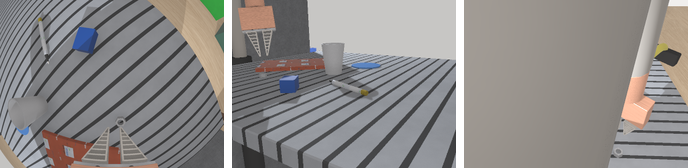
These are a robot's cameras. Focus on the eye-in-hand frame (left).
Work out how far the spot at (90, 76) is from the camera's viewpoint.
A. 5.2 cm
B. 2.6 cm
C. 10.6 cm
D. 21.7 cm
D.
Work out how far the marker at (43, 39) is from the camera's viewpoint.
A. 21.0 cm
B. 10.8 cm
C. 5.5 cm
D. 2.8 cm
A.
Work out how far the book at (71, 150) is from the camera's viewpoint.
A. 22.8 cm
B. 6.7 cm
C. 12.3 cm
A.
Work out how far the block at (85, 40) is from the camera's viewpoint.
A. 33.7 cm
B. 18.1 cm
B.
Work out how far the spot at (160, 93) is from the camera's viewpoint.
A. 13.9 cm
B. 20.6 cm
B.
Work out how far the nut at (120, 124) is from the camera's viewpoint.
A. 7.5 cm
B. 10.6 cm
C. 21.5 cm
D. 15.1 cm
C.
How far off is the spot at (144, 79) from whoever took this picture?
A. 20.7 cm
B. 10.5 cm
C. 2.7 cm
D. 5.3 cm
A.
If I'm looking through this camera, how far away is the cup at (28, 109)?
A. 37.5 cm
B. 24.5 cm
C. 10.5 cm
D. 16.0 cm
D.
